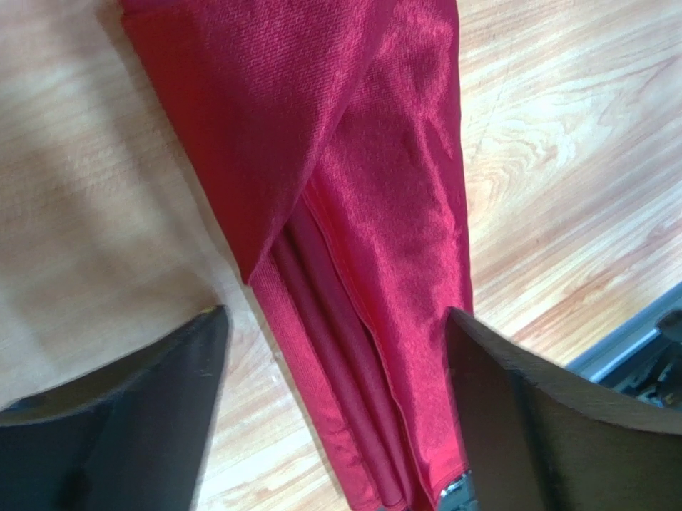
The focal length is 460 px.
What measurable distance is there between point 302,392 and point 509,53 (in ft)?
0.494

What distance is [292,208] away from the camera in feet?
0.421

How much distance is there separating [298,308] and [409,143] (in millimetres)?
67

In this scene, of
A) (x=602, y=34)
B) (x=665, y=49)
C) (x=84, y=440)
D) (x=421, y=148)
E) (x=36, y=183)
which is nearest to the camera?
(x=84, y=440)

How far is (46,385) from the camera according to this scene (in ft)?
0.436

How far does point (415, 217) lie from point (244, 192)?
0.067 m

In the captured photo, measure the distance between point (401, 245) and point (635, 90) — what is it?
0.143 meters

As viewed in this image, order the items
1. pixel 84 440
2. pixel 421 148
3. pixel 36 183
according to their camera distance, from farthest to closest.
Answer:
pixel 421 148, pixel 36 183, pixel 84 440

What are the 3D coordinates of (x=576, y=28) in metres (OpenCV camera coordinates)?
(0.090, -0.086, 0.176)

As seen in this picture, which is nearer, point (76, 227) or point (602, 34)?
point (76, 227)

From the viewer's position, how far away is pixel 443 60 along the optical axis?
5.68 inches

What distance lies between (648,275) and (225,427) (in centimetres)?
29.5

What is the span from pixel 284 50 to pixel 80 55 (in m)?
0.045

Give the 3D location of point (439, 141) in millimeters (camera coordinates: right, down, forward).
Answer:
(34, -39, 158)

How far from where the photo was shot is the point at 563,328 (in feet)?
0.937

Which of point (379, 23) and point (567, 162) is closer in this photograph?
point (379, 23)

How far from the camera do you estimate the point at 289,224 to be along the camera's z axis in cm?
14.2

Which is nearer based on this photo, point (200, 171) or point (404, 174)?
point (200, 171)

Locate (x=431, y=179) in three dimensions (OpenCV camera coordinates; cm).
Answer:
(3.1, -2.6, 15.9)

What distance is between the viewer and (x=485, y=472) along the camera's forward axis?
107 millimetres

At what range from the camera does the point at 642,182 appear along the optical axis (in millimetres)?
254

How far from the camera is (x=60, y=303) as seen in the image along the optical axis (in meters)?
0.124

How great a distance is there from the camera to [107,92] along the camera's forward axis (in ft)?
0.355
